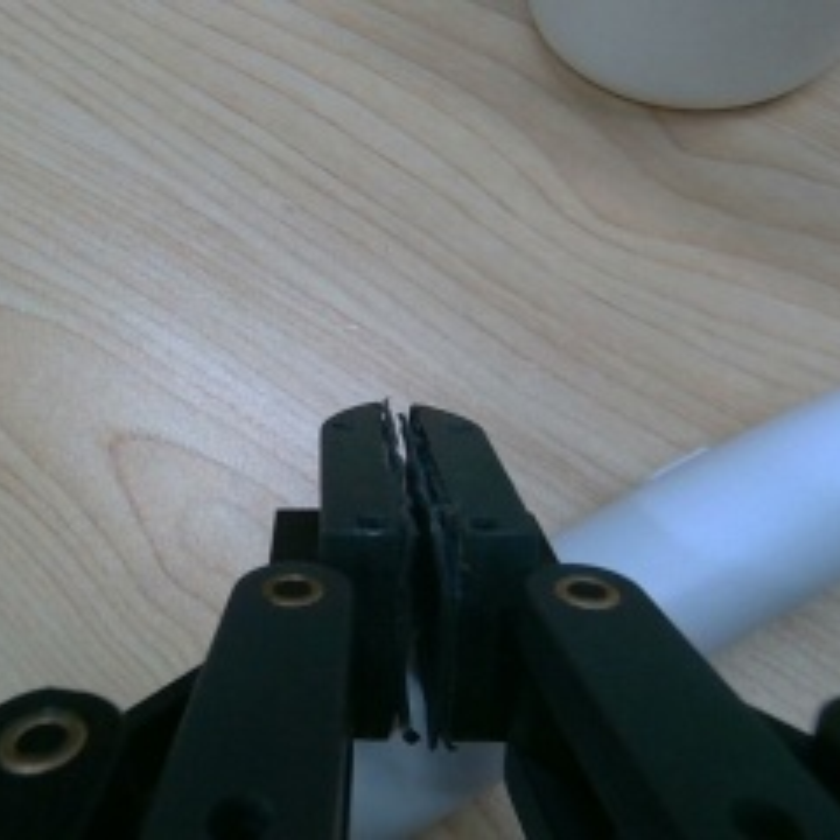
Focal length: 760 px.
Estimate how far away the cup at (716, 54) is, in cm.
14.4
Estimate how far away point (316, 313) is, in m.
0.146
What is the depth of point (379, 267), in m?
0.149
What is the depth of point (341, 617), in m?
0.066
